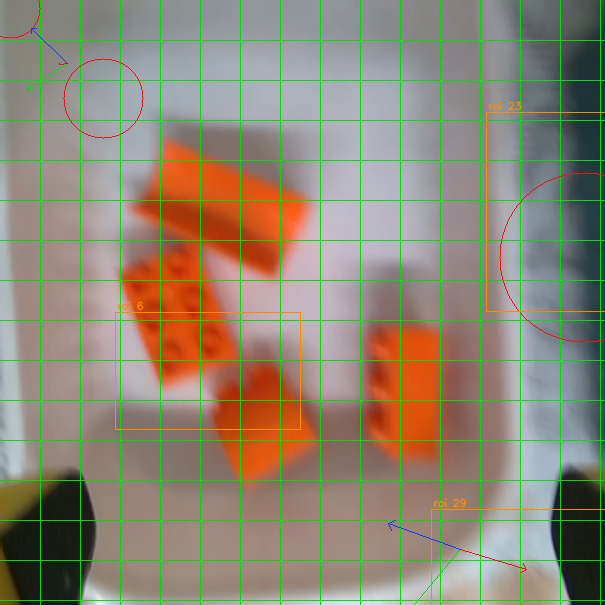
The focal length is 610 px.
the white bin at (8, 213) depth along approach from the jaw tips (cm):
10.5
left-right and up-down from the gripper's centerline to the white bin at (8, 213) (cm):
left: 9.5, up: 0.8
